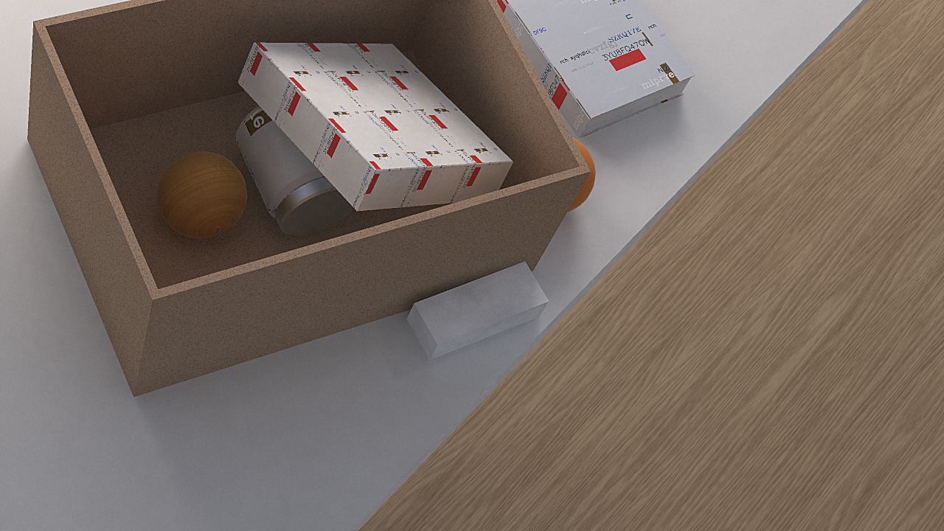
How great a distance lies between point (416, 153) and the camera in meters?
1.385

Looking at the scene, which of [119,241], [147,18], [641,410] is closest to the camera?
[119,241]

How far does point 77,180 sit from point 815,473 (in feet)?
4.275

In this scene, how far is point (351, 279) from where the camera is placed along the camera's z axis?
4.505ft

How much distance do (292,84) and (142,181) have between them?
0.182m

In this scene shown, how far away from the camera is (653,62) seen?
165.3 centimetres

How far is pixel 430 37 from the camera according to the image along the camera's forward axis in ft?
5.193

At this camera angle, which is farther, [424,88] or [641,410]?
[641,410]

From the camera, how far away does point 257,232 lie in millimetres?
1486

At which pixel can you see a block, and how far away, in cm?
[477, 310], 147.3 cm

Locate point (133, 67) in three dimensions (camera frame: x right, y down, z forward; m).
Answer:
(-0.287, -0.167, 1.440)

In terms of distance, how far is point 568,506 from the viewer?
7.261ft

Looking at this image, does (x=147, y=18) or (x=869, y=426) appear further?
(x=869, y=426)

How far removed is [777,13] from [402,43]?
16.58 inches

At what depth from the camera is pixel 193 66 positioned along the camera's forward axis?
1.481 m

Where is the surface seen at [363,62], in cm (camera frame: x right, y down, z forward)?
(-9.4, -17.7, 148.0)

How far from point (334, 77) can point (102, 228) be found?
242 millimetres

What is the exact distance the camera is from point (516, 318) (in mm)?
1491
